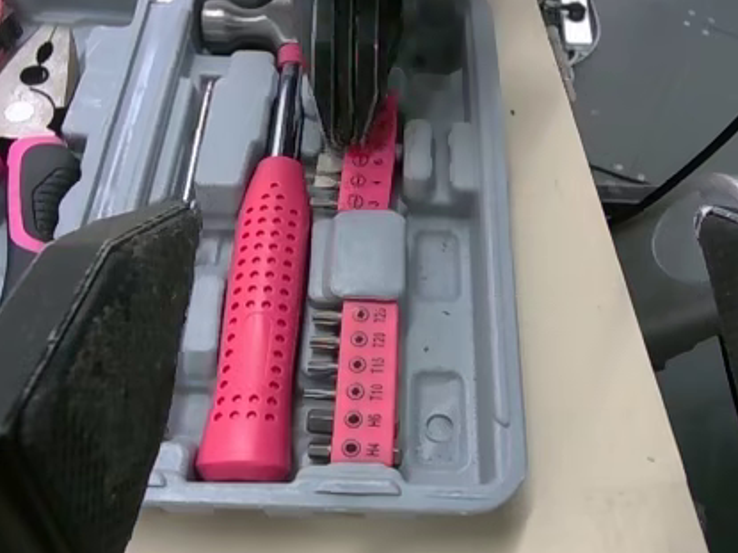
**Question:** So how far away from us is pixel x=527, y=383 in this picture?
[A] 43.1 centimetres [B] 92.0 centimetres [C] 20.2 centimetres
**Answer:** C

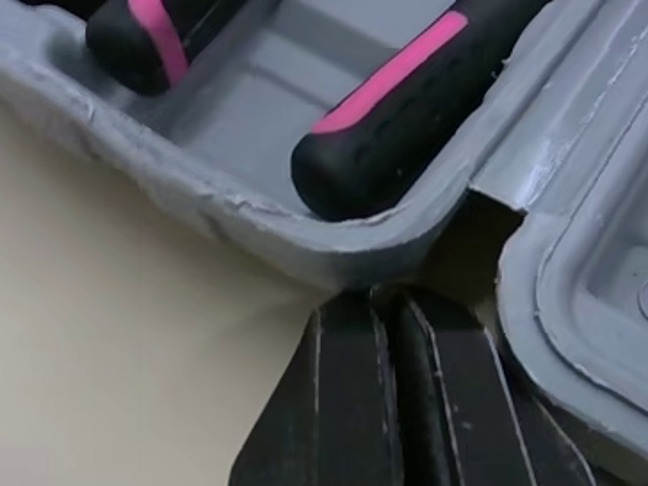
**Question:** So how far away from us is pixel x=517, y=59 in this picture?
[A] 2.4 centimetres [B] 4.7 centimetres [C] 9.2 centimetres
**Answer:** C

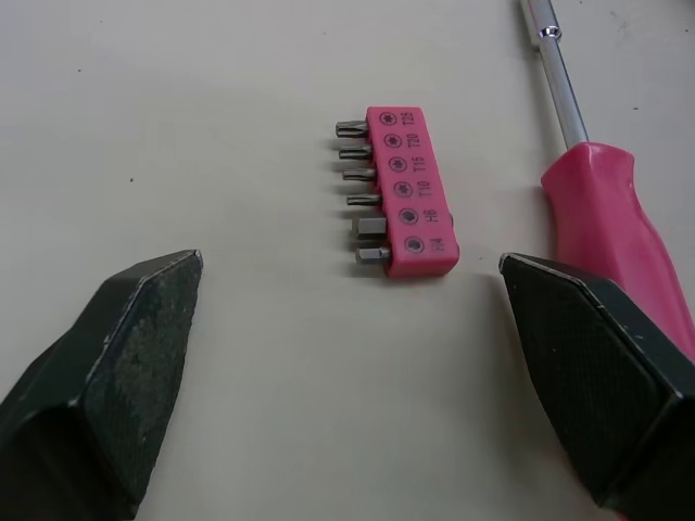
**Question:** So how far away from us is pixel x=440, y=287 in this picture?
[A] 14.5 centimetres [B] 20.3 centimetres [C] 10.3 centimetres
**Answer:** C

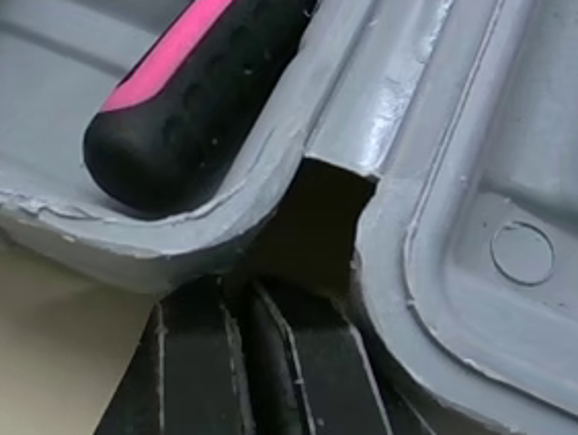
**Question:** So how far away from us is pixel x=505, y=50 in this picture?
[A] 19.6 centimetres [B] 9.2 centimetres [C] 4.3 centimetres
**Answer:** B

